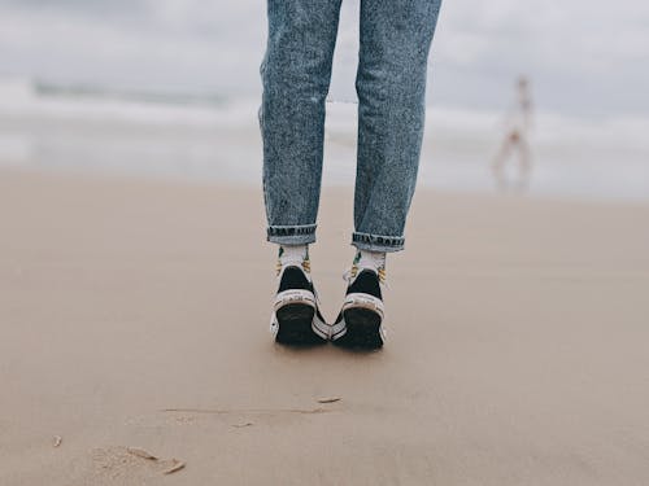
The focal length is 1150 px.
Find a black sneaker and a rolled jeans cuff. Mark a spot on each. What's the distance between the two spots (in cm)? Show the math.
Black sneaker: pixel (297, 307), depth ~ 322.7 cm
Rolled jeans cuff: pixel (291, 233), depth ~ 331.1 cm
Difference across the image ~ 20.9 cm
Depth difference = 331.1 - 322.7 = 8.4 cm
Total distance = sqrt(difference across the image**2 + depth difference**2) = sqrt(20.9**2 + 8.4**2) = 22.5 cm
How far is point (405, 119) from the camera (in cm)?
324.4
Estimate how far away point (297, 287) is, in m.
3.26
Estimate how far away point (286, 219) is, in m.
3.30
